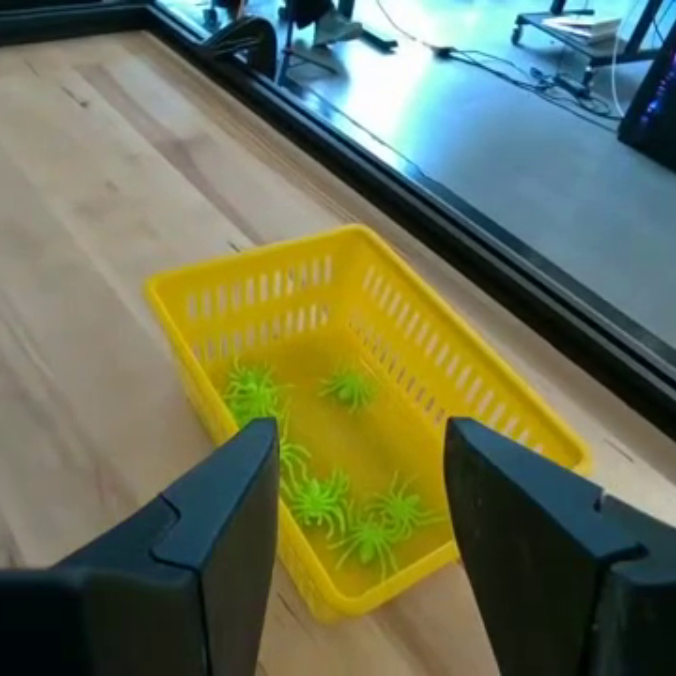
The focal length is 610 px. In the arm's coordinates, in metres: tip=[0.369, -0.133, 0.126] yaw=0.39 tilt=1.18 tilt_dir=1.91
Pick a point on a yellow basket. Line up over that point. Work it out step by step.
Yellow basket: pixel (308, 307)
Where the gripper would land: below the picture
Gap right in the picture ≈ -0.002 m
Gap up in the picture ≈ 0.164 m
Picture right, in the arm's axes = (cos(yaw), sin(yaw)) = (cos(0.39), sin(0.39)) = (0.925, 0.380)
Picture up, in the arm's axes = (-sin(yaw), cos(yaw)) = (-0.380, 0.925)
Move = gap right × picture right + gap up × picture up = -0.002 × (0.925, 0.380) + 0.164 × (-0.380, 0.925) = (-0.064, 0.151) m
Goal = tip + move = (0.369, -0.133) + (-0.064, 0.151) = (0.305, 0.018) m
Distance to move = √((-0.064)² + 0.151²) = 0.164 m
Lined up already (within 0.02 m)? 0.164 ≥ 0.02, so no
